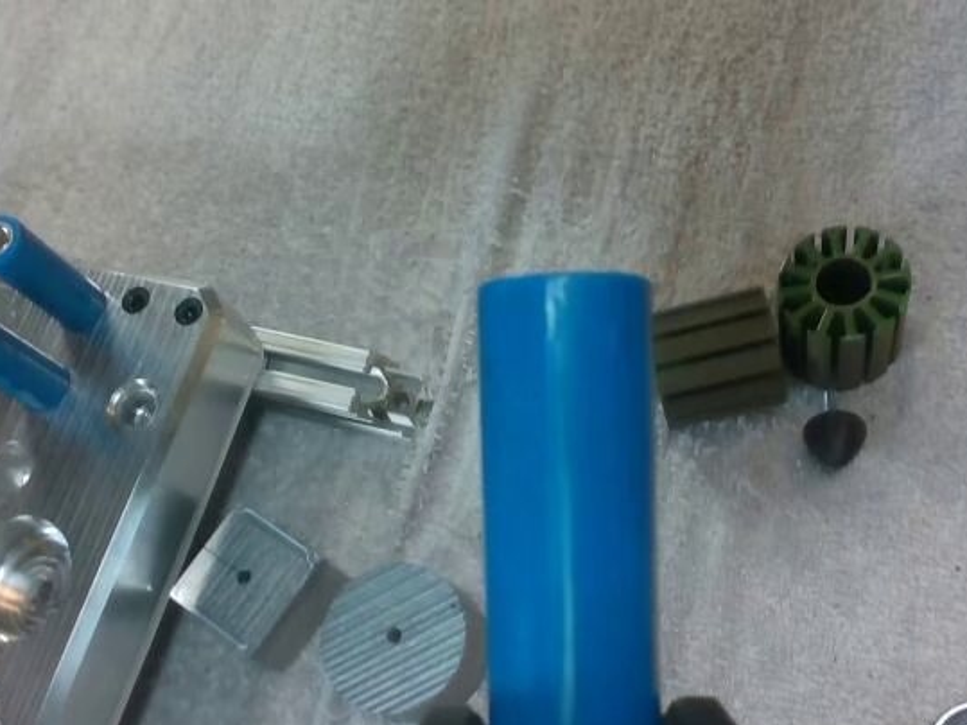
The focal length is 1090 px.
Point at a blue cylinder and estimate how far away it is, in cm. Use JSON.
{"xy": [569, 539], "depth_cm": 9.0}
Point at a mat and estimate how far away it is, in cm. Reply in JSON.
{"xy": [829, 108], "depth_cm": 40.9}
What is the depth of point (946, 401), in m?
0.36
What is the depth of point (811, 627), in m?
0.35
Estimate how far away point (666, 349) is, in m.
0.36
